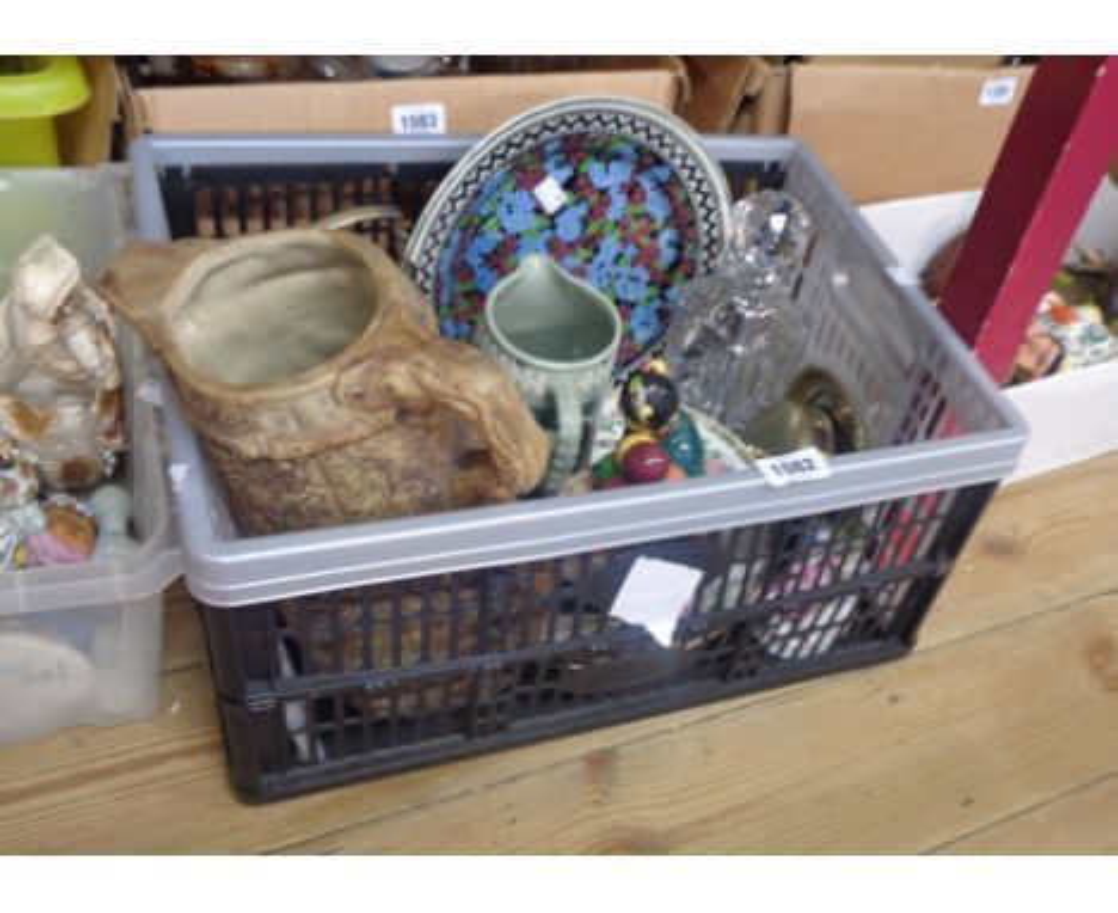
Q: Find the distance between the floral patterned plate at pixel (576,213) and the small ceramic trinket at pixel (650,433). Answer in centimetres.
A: 20.4 centimetres
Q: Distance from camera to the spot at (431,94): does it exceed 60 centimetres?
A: yes
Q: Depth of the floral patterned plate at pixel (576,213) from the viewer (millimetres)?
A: 1258 millimetres
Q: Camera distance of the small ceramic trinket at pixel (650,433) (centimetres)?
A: 113.6 centimetres
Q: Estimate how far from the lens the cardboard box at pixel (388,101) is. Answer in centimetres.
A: 126.3 centimetres
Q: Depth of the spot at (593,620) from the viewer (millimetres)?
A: 1106 millimetres
